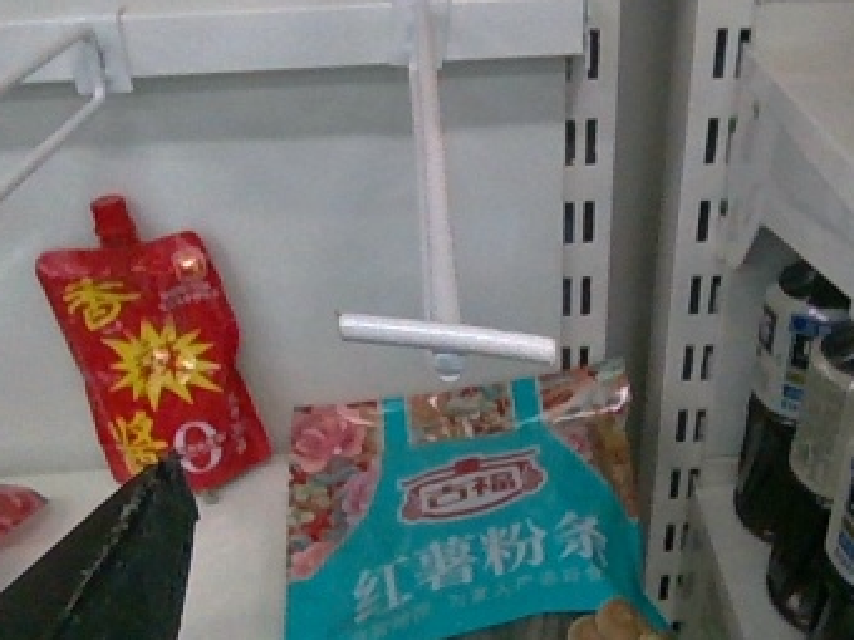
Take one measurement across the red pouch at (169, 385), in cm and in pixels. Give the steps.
Actual span ~ 17.5 cm
Edge pixels: (99, 198), (208, 487)
Apparent span = sqrt((208 - 99)**2 + (487 - 198)**2) = 309 px
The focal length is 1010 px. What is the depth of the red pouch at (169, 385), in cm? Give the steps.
Distance from the camera = focal length * actual span / apparent span = 1010 * 17.5 / 309 = 57.2 cm
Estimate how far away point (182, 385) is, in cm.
55.6
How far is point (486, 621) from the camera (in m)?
0.44
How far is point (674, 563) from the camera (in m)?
0.71
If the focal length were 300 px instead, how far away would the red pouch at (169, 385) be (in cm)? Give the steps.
Distance from the camera = focal length * actual span / apparent span = 300 * 17.5 / 309 = 17.0 cm
